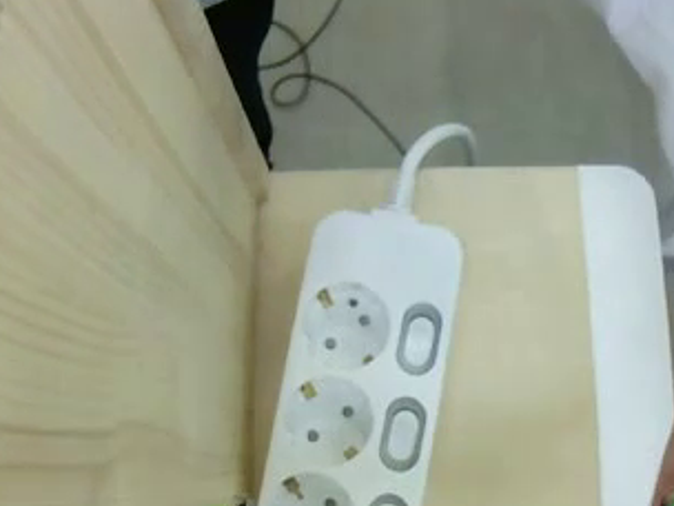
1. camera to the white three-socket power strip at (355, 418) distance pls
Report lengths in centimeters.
33.4
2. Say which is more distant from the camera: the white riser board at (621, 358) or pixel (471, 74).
pixel (471, 74)
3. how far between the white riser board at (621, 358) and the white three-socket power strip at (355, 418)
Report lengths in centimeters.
13.4
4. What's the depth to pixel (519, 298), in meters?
0.378
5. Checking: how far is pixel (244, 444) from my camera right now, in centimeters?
36.5
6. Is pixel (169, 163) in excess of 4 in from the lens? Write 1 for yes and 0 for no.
1
